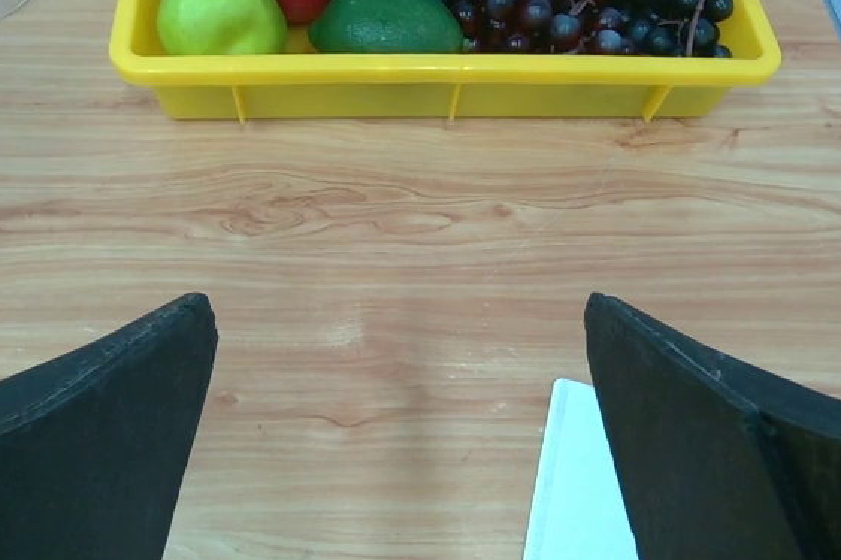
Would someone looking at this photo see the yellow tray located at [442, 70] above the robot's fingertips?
yes
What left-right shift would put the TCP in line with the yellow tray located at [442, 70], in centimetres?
2.6 cm right
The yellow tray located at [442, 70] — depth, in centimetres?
roughly 34.2 cm
